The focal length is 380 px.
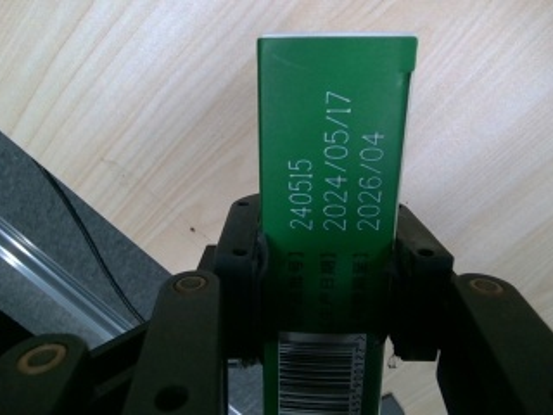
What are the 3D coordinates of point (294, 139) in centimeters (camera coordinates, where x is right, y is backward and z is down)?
(0.4, -7.5, -1.4)

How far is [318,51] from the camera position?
2.75 inches

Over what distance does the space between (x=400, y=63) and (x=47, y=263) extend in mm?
1184

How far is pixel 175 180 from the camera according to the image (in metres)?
0.227

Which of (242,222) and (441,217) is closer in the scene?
(242,222)

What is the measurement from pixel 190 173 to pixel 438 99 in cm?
14.5

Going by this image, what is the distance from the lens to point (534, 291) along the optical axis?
0.747ft

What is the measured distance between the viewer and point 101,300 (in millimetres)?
1070

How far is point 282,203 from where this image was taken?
0.079 metres

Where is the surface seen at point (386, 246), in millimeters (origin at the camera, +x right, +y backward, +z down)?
(24, -81, 8)

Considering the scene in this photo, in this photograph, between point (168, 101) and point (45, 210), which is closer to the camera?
point (168, 101)

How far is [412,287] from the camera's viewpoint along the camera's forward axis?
78mm

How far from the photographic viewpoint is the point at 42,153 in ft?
0.750

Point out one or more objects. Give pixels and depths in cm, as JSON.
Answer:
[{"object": "carton", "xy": [334, 147], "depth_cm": 7.5}]

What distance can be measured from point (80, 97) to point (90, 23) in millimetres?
41

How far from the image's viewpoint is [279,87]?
0.072 metres

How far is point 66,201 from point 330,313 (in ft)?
3.430
